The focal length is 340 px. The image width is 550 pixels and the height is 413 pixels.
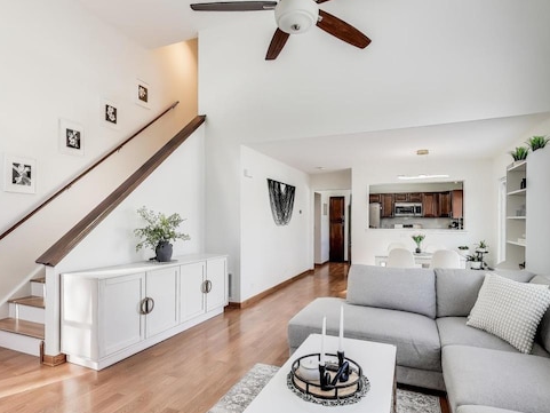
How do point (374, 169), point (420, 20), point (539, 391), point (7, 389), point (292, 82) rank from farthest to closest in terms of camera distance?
point (374, 169)
point (292, 82)
point (420, 20)
point (7, 389)
point (539, 391)

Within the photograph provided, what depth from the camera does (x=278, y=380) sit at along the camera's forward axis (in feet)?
5.91

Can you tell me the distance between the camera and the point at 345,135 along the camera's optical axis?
415 cm

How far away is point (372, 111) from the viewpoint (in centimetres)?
392

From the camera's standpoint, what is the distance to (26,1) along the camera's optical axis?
394 cm

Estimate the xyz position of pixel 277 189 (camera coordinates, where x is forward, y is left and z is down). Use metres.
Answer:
(5.77, -0.04, -0.30)

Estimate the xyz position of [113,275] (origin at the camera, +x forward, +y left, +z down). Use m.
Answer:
(3.02, 1.41, 0.60)

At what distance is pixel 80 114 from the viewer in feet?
15.1

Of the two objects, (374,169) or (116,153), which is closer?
(116,153)

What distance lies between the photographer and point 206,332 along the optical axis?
3835 mm

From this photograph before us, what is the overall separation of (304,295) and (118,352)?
123 inches

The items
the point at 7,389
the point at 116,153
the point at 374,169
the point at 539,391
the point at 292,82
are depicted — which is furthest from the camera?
the point at 374,169

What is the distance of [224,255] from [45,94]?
9.76ft

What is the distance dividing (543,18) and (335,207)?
6844mm

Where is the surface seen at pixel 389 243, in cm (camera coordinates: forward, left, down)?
(622, -211, 67)

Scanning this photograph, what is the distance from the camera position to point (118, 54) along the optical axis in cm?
511

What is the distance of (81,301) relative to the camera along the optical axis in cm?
290

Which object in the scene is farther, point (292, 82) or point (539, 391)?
point (292, 82)

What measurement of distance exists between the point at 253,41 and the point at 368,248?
408 centimetres

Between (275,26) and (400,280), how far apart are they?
3.56 metres

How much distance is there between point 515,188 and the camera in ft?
11.7

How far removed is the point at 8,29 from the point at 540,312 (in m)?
5.62

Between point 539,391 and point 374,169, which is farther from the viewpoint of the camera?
point 374,169
